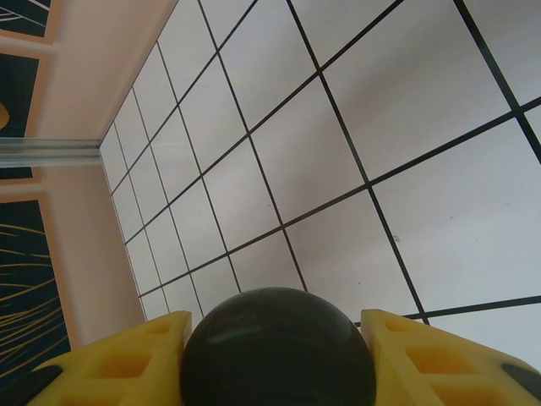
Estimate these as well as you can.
How far is the rounded case at column 277, row 351 from me, looking through this camera? Report lengths in cm. Reply in plain English.
Answer: The camera is separated from the rounded case at column 277, row 351 by 7.5 centimetres.
Can you tell how far the spot at pixel column 22, row 167 is from the camera? Report lengths in cm. Reply in plain English.
Answer: In camera coordinates, the spot at pixel column 22, row 167 has a depth of 62.1 centimetres.
distance camera the spot at pixel column 188, row 89
Report lengths in cm. Reply in plain English.
Answer: The spot at pixel column 188, row 89 is at a depth of 40.4 centimetres.
The spot at pixel column 324, row 262 or the spot at pixel column 98, row 135: which one is farther away from the camera? Reply in plain English.
Answer: Ranking the spot at pixel column 324, row 262 and the spot at pixel column 98, row 135 by depth, the farther comes out as the spot at pixel column 98, row 135.
Is the separation between the spot at pixel column 204, row 205 and the camera under 20 centimetres?
Answer: no
What's the z-distance of the spot at pixel column 449, row 311 from the camera? Report lengths in cm. Reply in plain English.
Answer: The depth of the spot at pixel column 449, row 311 is 22.0 centimetres.
Work out how far the spot at pixel column 202, row 349 is from the camera's viewpoint. Report lengths in cm. Reply in plain English.
Answer: Looking through the camera, the spot at pixel column 202, row 349 is about 7.8 centimetres away.
